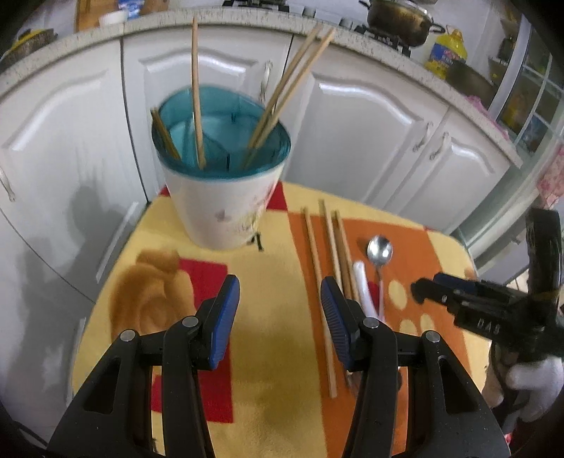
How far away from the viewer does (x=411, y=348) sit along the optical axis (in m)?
0.064

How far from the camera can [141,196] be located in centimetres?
73.0

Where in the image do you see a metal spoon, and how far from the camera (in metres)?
[379,252], 0.260 metres

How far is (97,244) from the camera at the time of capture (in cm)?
48.2

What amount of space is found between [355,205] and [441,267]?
19.1cm

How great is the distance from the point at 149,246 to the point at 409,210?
0.810 m

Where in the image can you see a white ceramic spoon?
[363,285]

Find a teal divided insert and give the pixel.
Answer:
(218,141)

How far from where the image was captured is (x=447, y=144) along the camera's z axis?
0.468 m

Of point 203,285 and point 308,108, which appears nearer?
point 203,285

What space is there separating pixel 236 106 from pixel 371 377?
0.243 m

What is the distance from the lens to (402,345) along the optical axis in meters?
0.067

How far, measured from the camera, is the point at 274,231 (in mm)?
266

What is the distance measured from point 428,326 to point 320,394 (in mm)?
175

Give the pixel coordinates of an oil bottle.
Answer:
(446, 54)

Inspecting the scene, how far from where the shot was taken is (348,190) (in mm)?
674

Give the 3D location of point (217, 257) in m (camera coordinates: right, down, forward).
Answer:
(-0.067, 0.030, 0.229)

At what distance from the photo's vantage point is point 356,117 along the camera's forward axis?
47.4 cm

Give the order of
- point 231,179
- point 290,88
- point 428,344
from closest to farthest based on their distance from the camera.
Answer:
point 428,344, point 231,179, point 290,88

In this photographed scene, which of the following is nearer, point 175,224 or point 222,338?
point 222,338

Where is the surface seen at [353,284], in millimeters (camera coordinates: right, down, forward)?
(85, 62, 235)
